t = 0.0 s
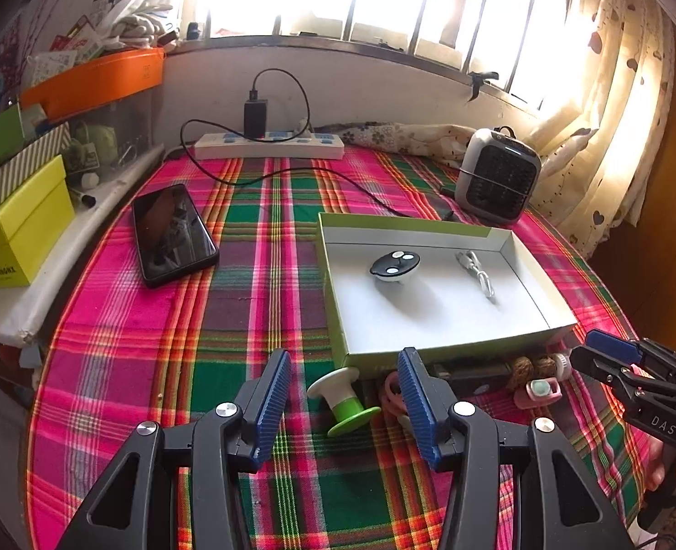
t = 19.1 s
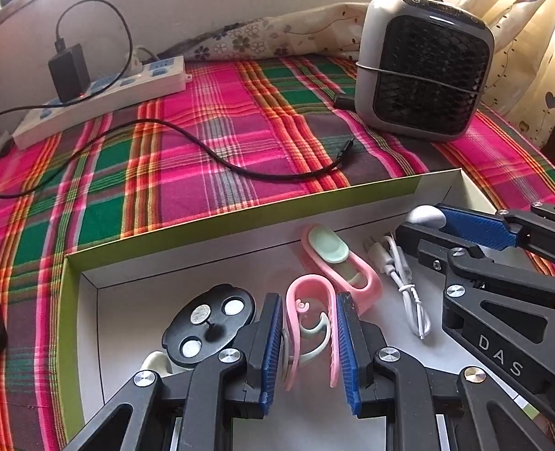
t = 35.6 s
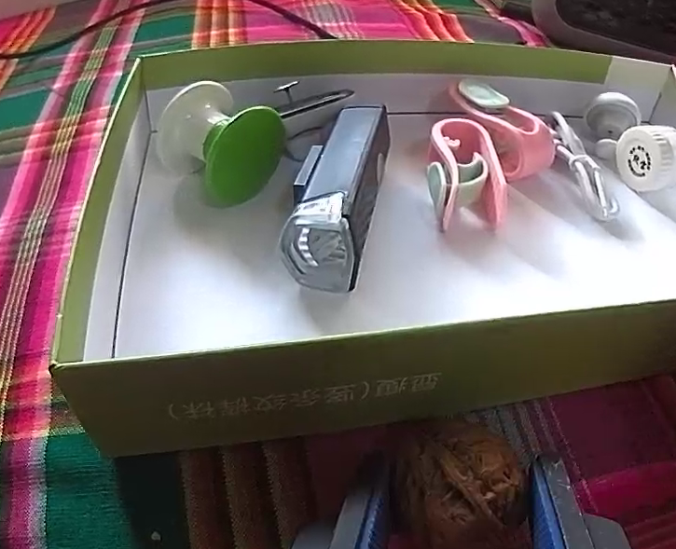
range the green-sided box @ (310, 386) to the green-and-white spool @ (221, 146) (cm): 8.8
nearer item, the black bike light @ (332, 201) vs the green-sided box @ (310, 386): green-sided box
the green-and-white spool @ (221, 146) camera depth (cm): 17.1
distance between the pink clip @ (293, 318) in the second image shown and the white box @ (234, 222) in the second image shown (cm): 5.4
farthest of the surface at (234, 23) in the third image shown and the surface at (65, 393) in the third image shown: surface at (234, 23) in the third image shown
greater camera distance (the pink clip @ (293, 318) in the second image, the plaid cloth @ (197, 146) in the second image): plaid cloth
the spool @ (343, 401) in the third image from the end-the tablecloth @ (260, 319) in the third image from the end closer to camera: spool
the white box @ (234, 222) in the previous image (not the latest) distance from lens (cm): 13.6
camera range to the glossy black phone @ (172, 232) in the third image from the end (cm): 24.4
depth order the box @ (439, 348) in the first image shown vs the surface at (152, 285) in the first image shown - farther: surface at (152, 285) in the first image shown
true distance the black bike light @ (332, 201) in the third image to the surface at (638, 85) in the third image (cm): 18.2
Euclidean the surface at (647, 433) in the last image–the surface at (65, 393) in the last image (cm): 14.3
